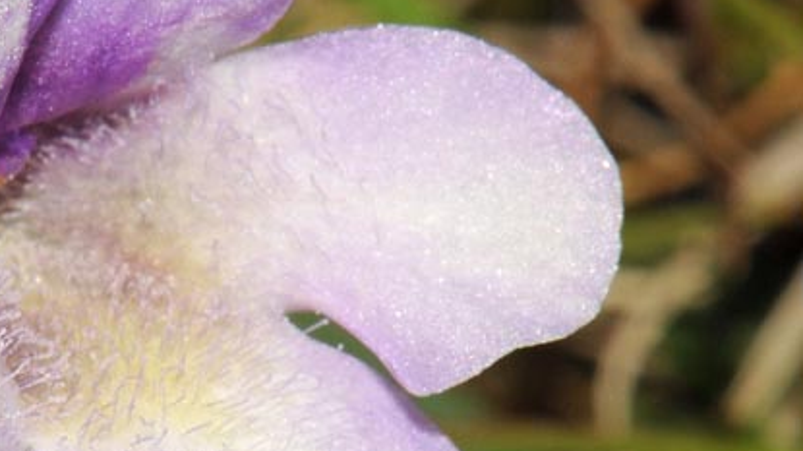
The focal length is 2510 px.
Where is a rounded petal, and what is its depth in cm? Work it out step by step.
Pixel: (368, 190)
Endpoints: (49, 161), (618, 231)
Size in pixels = √((618 - 49)² + (231 - 161)²) = 573 px
Physical size ≈ 1.2 cm
Depth = focal length · physical size / size in pixels = 2510 · 1.2 / 573 = 5.3 cm
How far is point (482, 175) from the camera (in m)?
0.053
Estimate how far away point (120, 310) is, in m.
0.055
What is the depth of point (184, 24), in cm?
5.4
